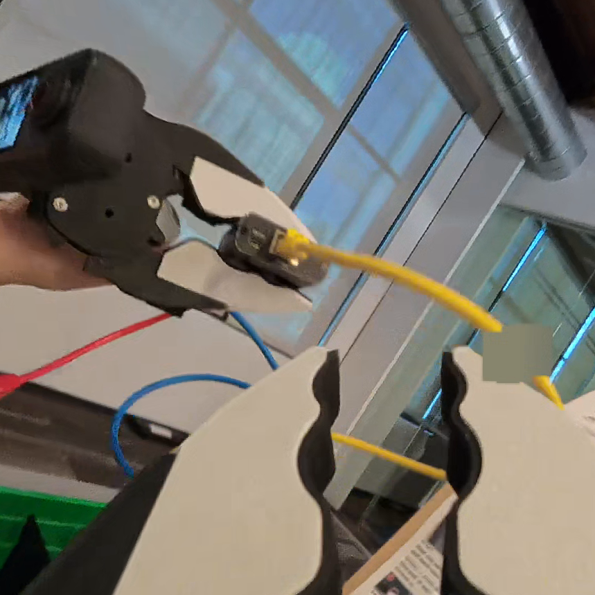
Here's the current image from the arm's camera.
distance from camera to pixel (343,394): 378 cm
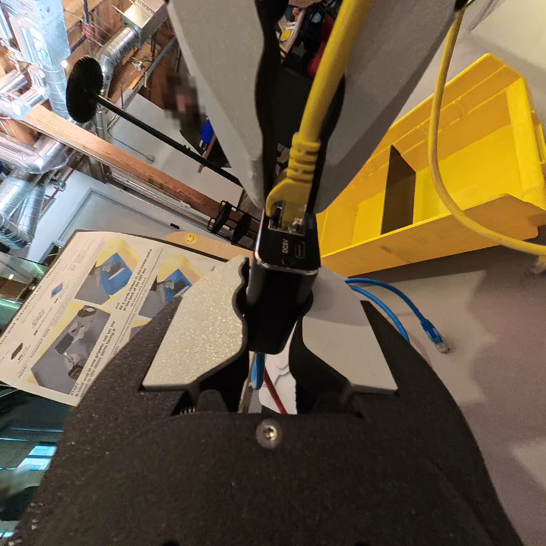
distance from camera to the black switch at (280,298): 8 cm
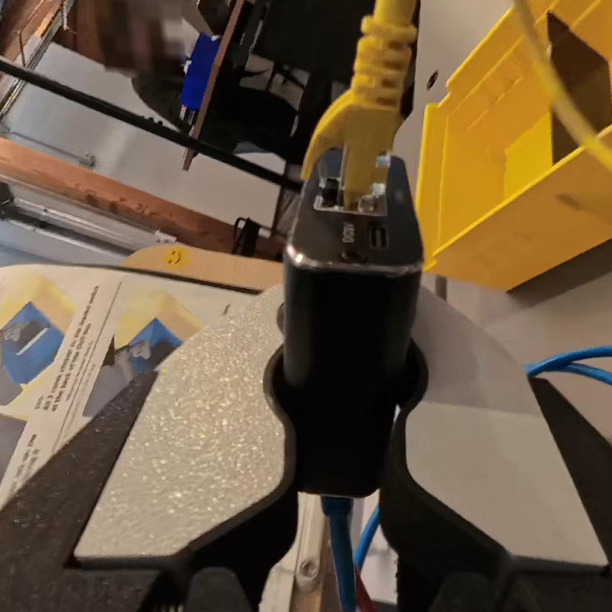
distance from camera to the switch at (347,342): 8 cm
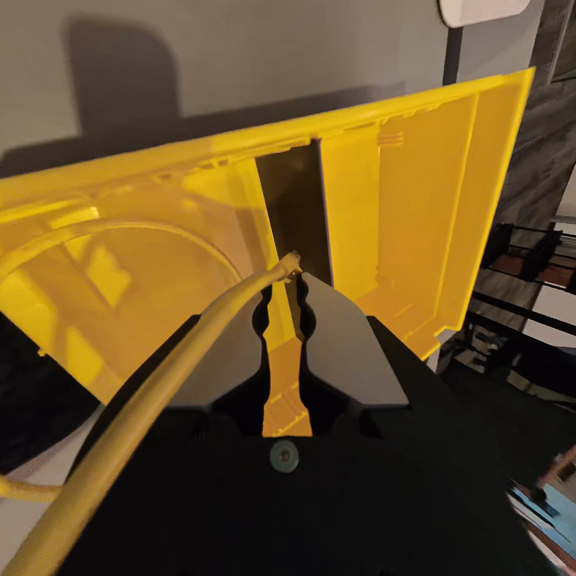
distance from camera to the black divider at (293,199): 15 cm
